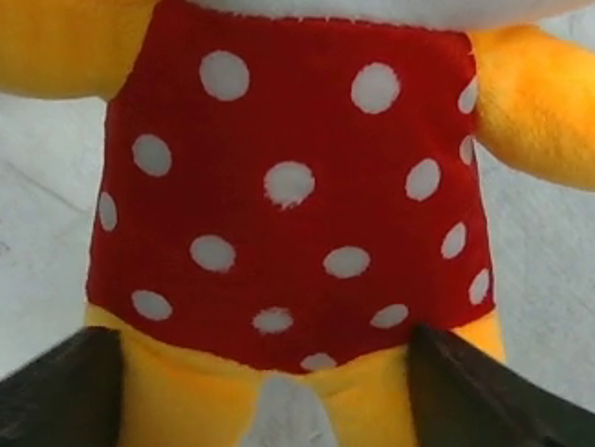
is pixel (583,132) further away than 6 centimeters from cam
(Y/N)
Y

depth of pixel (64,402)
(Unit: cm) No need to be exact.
11 centimeters

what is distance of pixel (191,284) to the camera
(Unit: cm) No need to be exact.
13 centimeters

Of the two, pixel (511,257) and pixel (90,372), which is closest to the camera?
pixel (90,372)

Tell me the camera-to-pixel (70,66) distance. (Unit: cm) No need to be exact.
11 centimeters

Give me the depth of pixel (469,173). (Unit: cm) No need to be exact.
13 centimeters

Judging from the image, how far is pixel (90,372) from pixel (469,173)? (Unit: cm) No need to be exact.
8 centimeters

